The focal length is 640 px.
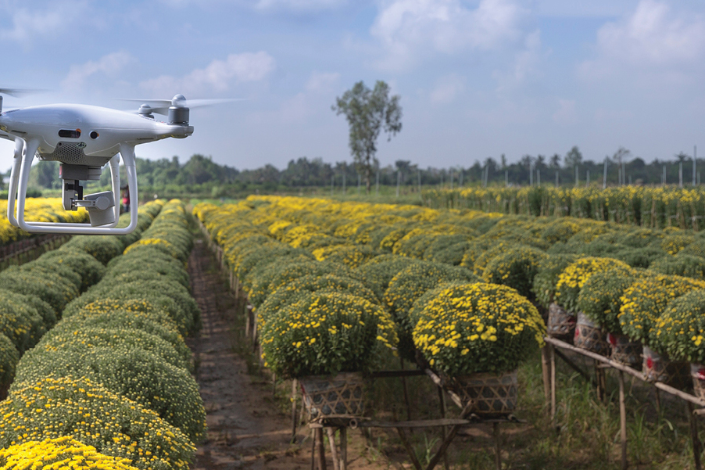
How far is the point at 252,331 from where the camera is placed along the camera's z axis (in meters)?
14.8

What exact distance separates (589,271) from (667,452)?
8.39 ft

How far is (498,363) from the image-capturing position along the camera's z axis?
6.72 metres

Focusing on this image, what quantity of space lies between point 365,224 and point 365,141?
59.6 m

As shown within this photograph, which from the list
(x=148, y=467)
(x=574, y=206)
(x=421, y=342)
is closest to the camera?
(x=148, y=467)

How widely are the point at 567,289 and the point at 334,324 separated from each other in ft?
12.8

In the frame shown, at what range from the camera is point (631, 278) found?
824 centimetres

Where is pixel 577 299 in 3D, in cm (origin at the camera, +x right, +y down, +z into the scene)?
(307, 87, 890)

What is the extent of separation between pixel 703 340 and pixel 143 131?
636 cm

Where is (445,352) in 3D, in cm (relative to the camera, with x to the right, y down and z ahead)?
(97, 122, 673)

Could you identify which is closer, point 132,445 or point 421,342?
point 132,445

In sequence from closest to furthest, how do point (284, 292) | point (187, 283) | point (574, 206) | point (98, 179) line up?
point (98, 179), point (284, 292), point (187, 283), point (574, 206)

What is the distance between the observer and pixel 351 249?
13.0 meters

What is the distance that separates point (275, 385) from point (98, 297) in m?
3.61

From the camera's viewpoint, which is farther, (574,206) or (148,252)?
(574,206)

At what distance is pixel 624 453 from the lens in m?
8.32

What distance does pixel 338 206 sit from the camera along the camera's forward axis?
120 ft

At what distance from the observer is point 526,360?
6.96 metres

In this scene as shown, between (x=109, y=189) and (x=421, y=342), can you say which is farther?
(x=421, y=342)

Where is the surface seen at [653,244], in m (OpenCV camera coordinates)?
(6.44, 0.19, 13.96)

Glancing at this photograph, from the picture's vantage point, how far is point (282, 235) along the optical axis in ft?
64.4

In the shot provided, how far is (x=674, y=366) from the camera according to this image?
299 inches

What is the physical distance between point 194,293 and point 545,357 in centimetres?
1514
